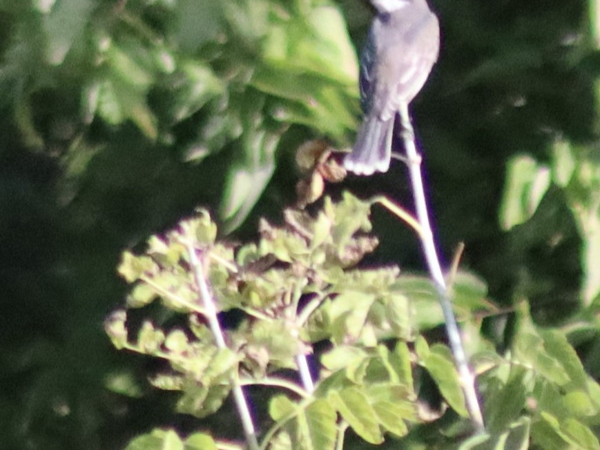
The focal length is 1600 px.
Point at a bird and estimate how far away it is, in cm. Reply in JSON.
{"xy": [391, 67], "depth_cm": 164.9}
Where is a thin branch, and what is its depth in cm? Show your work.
Pixel: (439, 272)
Edge pixels: (402, 108), (479, 429)
Size in pixels = √((479 − 402)² + (429 − 108)²) = 330 px
Physical size ≈ 27.7 cm
Depth = focal length × physical size / size in pixels = 1600 × 27.7 / 330 = 134.3 cm
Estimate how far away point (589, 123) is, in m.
1.557
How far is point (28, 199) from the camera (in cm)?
208.3
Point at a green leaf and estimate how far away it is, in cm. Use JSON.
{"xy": [74, 7], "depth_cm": 138.3}
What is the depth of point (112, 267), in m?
1.820
